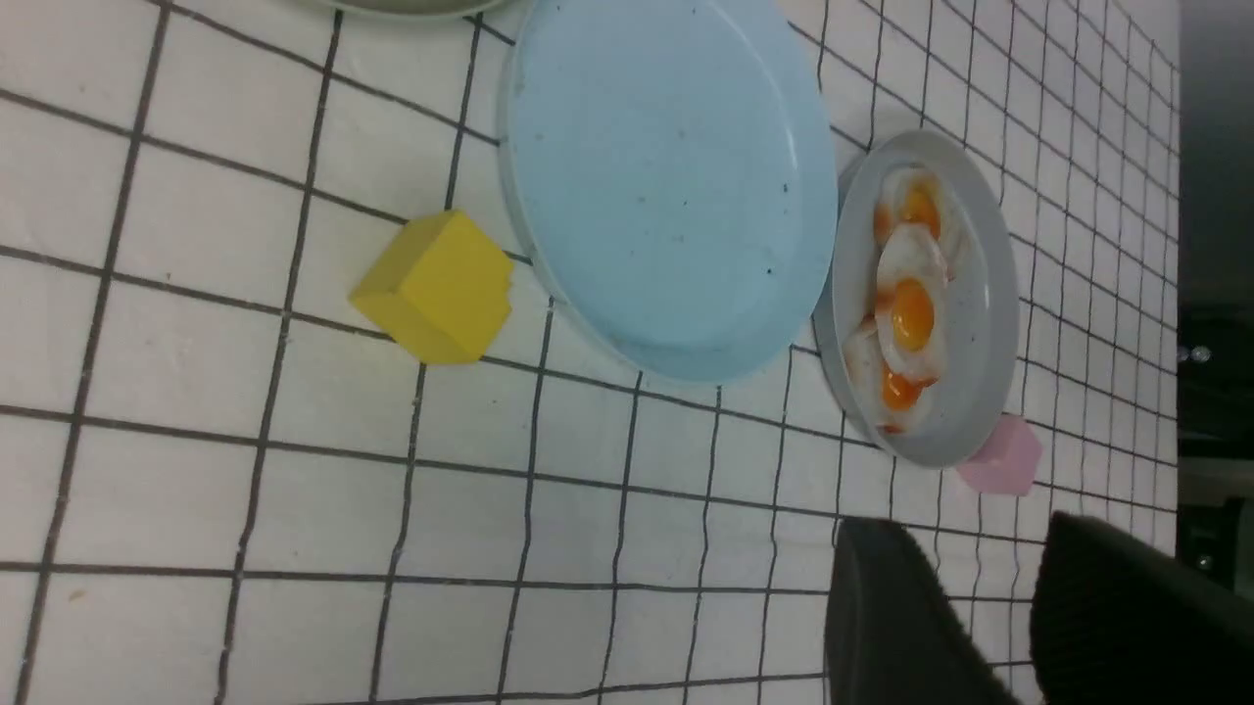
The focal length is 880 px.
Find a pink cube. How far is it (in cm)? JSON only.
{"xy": [1000, 458], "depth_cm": 50.5}
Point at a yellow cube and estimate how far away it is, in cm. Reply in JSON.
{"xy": [437, 286], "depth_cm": 26.6}
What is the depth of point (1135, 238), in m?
0.726
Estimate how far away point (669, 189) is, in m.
0.378
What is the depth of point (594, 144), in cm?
35.0
